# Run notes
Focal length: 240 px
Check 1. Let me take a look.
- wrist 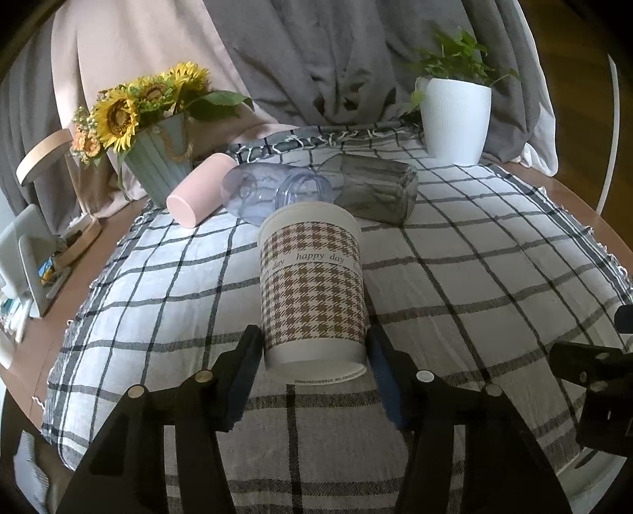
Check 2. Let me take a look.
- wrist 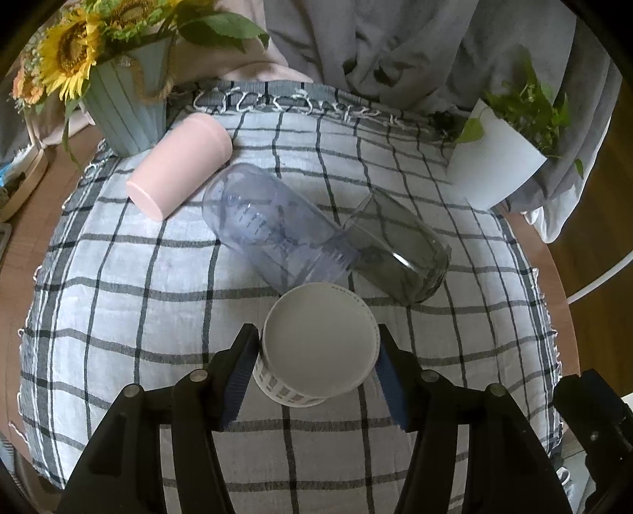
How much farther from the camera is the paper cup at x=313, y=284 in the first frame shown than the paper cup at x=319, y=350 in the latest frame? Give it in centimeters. 2.0cm.
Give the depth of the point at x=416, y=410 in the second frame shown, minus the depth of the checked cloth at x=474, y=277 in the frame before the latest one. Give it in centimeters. -10.5cm.
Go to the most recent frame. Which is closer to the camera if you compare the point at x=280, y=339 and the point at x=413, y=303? The point at x=280, y=339.
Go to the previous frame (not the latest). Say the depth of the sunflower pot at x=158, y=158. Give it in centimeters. ~32.6cm.
